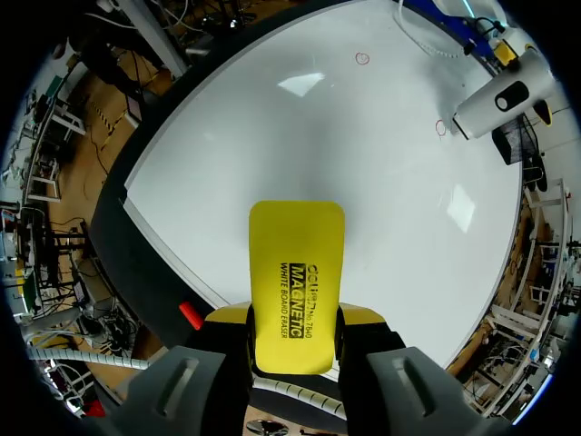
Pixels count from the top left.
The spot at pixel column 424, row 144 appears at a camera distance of 0.190 m.
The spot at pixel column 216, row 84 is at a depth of 0.196 m.
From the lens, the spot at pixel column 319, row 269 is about 0.097 m away.
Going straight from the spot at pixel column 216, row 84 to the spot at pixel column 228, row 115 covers 0.069 m.
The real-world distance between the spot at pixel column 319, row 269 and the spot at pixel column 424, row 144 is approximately 0.218 m.
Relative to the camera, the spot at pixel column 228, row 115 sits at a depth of 0.194 m.
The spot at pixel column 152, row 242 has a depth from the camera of 0.189 m.
